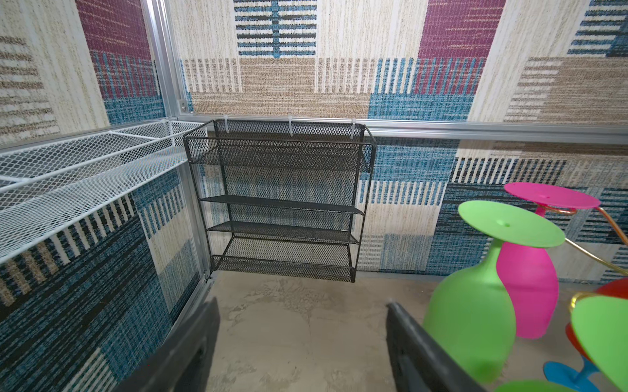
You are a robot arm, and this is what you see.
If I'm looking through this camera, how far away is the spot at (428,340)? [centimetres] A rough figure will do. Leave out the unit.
7
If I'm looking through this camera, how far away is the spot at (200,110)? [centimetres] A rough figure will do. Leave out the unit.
51
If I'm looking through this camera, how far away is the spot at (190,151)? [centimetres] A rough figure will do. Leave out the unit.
38
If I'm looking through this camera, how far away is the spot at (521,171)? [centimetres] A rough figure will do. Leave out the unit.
52
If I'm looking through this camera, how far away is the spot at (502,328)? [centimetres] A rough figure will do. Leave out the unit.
22
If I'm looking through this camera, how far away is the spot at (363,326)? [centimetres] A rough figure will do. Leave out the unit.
48
